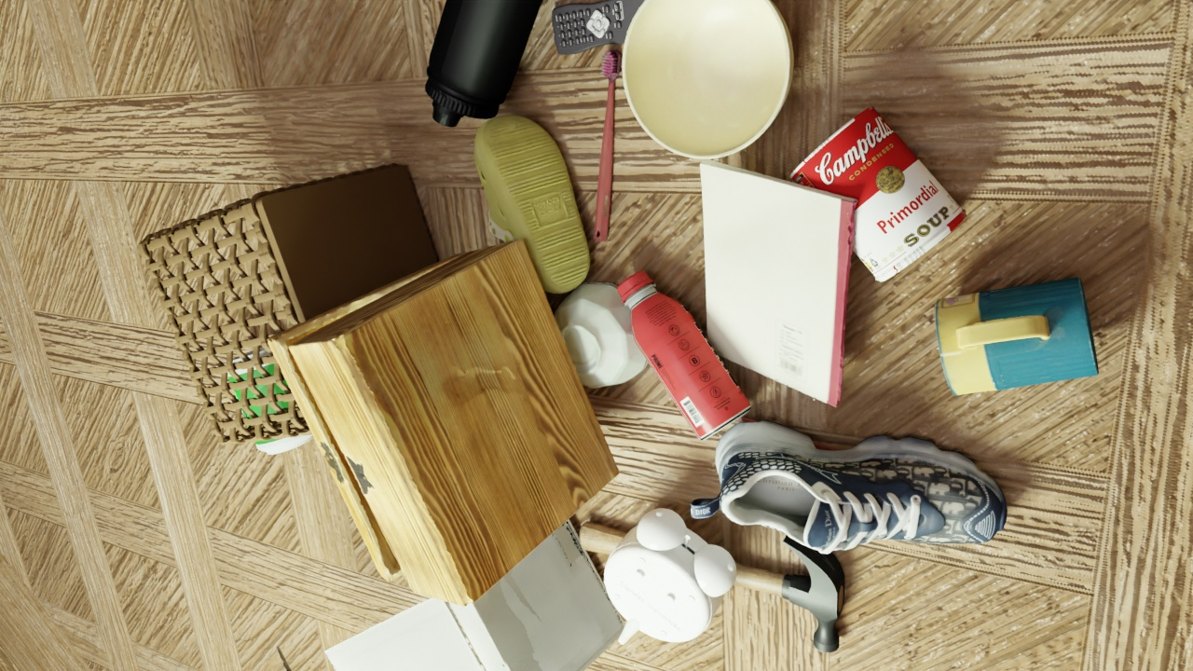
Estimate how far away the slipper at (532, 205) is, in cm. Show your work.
Edges: (507, 115), (555, 294)
Physical size across the view: about 19.3 cm
Size in the image = sqrt((555 - 507)^2 + (294 - 115)^2) = 185 px
Focal length: about 860 px
Depth = focal length * physical size / size in the image = 860 * 19.3 / 185 = 89.7 cm
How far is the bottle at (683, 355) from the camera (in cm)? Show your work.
Edges: (629, 276), (727, 424)
Physical size across the view: about 17.8 cm
Size in the image = sqrt((727 - 629)^2 + (424 - 276)^2) = 178 px
Depth = focal length * physical size / size in the image = 860 * 17.8 / 178 = 86.0 cm
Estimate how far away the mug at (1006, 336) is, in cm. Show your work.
Edges: (938, 349), (1090, 325)
Physical size across the view: about 12.1 cm
Size in the image = sqrt((1090 - 938)^2 + (349 - 325)^2) = 154 px
Depth = focal length * physical size / size in the image = 860 * 12.1 / 154 = 67.6 cm
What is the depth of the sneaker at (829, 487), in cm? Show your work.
Edges: (694, 500), (996, 534)
Physical size across the view: about 27.7 cm
Size in the image = sqrt((996 - 694)^2 + (534 - 500)^2) = 304 px
Depth = focal length * physical size / size in the image = 860 * 27.7 / 304 = 78.4 cm
